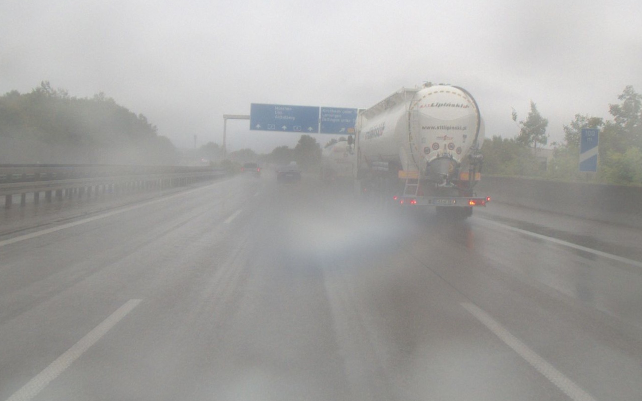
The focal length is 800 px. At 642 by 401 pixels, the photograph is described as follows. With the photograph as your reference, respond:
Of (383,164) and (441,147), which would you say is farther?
(383,164)

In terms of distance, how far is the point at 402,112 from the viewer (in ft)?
70.0

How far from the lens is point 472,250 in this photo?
21.5 m

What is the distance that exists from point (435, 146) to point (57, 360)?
15811mm

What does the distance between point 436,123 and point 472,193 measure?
2097 mm

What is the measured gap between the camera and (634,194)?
28233 mm

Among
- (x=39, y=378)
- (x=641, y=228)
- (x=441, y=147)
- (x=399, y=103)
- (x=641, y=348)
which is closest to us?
(x=39, y=378)

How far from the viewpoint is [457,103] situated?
2101cm

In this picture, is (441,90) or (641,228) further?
(641,228)

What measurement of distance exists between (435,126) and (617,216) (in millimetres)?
10730

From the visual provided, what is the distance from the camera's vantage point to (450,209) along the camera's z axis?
21.2 metres

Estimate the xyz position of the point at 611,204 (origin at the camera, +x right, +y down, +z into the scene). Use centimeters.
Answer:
(1023, 15, 2832)

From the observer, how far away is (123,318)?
810 centimetres

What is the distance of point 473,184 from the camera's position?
2163cm

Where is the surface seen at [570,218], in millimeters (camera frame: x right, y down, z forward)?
(8937, 619, 28859)

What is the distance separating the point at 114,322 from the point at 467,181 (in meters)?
15.0

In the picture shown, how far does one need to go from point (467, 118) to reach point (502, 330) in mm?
13936

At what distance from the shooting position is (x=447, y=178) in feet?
69.9

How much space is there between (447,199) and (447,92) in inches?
105

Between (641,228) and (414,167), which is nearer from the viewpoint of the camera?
(414,167)

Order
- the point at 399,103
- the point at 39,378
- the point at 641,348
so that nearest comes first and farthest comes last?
the point at 39,378 < the point at 641,348 < the point at 399,103

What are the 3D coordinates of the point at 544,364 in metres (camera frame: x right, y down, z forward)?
(1.74, 1.22, 6.32)

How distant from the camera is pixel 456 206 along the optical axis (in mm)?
21110
